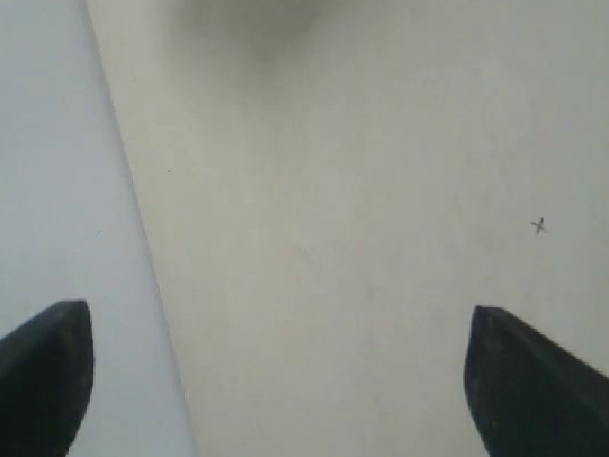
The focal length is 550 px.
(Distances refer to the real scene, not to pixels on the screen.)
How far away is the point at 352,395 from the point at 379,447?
0.05 m

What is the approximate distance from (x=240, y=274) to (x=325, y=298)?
9.7 cm

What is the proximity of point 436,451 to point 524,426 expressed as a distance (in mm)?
345

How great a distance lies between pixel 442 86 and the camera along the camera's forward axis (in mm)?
285

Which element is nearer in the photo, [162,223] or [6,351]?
[6,351]

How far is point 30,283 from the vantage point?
1.582 feet

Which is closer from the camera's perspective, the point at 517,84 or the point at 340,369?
the point at 517,84

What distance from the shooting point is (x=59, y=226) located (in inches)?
19.37

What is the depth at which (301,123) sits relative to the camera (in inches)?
14.24

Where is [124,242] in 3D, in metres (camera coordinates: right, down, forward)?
(-0.183, 0.014, 0.557)

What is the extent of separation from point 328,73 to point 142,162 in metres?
0.25

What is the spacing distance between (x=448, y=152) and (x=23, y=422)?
9.98 inches

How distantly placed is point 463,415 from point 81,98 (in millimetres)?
399

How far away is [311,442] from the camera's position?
0.53 metres

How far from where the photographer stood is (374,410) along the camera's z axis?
17.49 inches

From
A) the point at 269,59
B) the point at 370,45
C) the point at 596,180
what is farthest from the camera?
the point at 269,59

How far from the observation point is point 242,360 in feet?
1.80

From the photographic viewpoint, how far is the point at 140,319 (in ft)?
1.96

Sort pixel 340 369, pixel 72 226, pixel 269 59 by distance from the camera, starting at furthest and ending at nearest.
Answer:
pixel 72 226 > pixel 340 369 > pixel 269 59

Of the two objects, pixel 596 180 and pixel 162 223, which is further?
pixel 162 223

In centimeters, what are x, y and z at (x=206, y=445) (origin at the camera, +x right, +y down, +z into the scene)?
(-12.0, 26.4, 69.4)

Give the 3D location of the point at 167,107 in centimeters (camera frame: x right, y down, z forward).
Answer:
(-11.4, -10.1, 45.2)

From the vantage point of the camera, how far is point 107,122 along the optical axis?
1.674 ft
